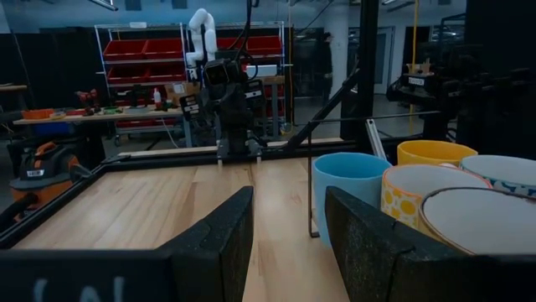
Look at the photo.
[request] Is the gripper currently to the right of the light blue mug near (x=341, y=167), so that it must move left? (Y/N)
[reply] N
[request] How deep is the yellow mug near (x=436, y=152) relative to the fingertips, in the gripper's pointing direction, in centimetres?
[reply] 26.1
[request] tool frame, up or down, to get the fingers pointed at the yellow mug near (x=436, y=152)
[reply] down
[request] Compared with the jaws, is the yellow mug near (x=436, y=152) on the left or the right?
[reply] right
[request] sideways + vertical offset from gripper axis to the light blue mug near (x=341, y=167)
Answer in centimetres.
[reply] right 8.0, then down 7.9
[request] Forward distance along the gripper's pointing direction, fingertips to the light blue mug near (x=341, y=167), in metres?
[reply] 0.223
